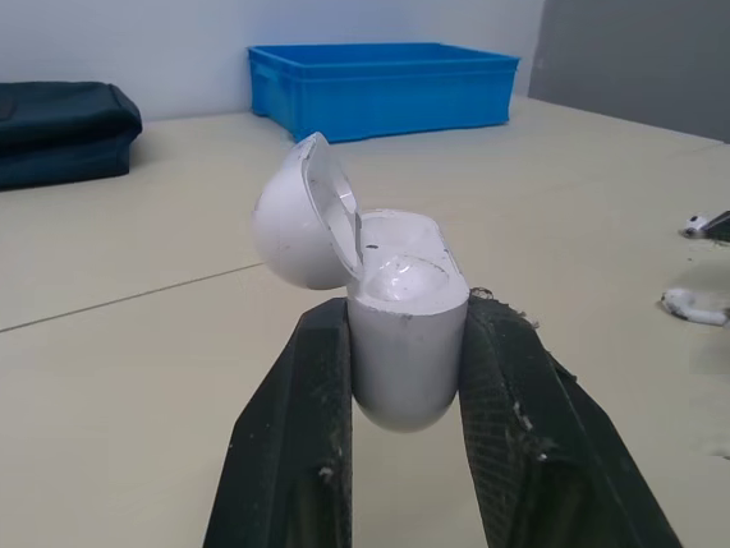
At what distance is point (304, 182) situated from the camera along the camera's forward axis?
3.30 inches

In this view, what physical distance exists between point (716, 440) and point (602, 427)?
181 millimetres

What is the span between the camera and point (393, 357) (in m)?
0.080

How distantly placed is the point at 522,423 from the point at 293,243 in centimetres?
4.4

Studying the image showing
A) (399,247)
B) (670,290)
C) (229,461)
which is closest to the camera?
(229,461)

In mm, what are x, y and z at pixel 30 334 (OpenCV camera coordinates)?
(-169, 30, 250)

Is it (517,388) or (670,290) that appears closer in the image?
(517,388)

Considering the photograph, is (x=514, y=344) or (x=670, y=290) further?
(x=670, y=290)

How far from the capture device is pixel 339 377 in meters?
0.070

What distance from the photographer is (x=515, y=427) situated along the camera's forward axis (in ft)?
0.205

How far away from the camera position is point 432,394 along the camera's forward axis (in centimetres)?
8.5

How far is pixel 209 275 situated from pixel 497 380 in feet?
0.854

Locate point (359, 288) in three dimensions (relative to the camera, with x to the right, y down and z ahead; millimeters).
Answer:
(-1, 2, 83)

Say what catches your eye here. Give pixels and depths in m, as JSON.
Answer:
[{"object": "earbud case", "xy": [400, 336], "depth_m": 0.078}]

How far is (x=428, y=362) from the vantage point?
0.081 m

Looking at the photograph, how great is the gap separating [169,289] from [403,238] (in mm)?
228

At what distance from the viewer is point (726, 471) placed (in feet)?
0.608

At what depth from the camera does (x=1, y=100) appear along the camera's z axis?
475mm
